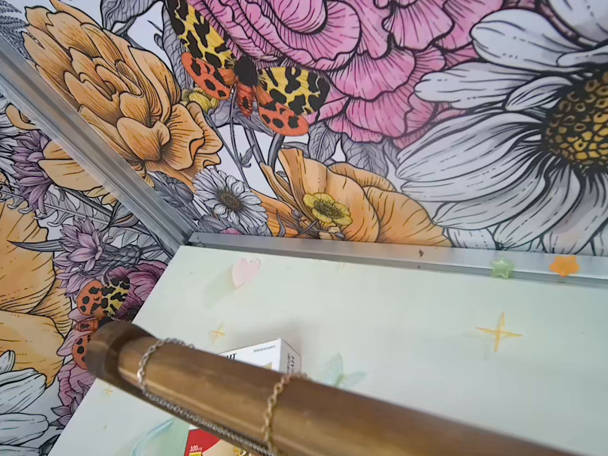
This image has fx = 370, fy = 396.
For the top rod at <461, 447> versus point <331, 286>, closer to the camera is the top rod at <461, 447>.
The camera's distance to point <355, 256> comes out to 45.1 cm.
Relative to the camera, point <51, 186> sits at a depth of 55.1 cm.
